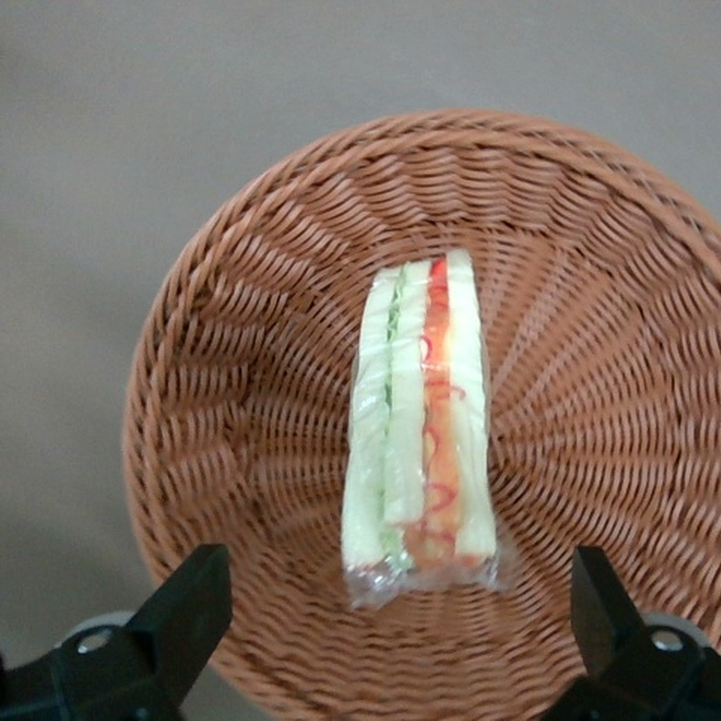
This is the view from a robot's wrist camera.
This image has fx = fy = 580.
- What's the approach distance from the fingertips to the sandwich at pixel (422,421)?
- About 4.8 centimeters
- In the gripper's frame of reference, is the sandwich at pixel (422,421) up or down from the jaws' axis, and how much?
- 2.6 centimeters up
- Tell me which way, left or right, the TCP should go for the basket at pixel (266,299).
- Left
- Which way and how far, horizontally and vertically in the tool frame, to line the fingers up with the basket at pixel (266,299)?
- 7.4 centimeters left and 6.5 centimeters up
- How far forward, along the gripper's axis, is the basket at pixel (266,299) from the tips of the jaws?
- About 12.6 centimeters
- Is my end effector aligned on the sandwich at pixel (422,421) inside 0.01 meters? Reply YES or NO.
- NO
